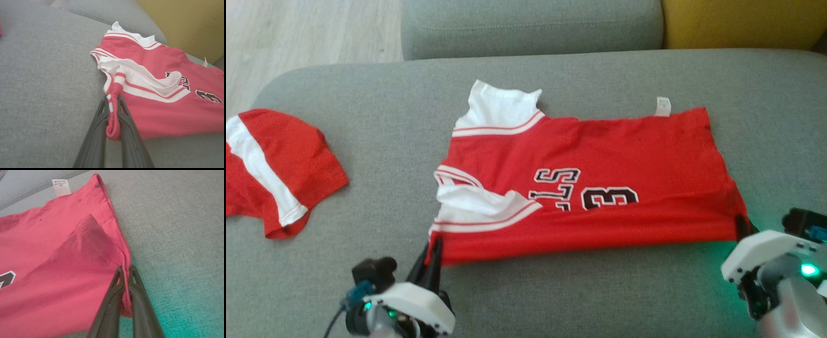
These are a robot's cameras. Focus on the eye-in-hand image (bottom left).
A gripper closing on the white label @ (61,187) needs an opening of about 2.7 cm.
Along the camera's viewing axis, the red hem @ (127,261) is 11.1 cm out.
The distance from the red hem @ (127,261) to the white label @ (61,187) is 20.4 cm.
